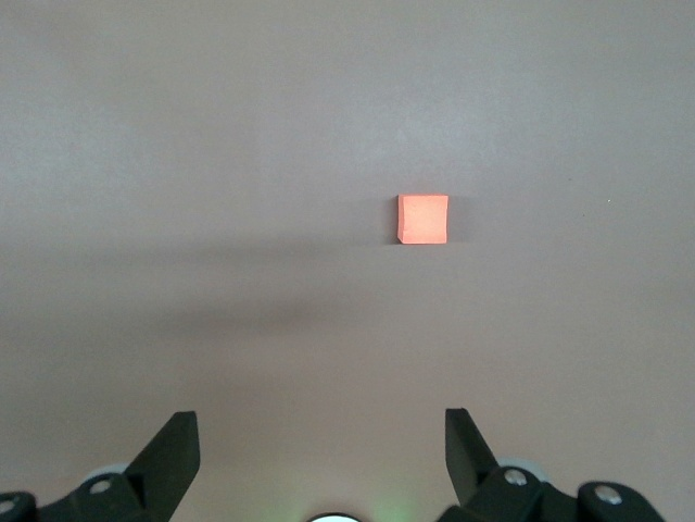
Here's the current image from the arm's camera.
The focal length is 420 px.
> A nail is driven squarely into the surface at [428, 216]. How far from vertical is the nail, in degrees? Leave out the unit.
3
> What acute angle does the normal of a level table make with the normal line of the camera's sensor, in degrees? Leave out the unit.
12
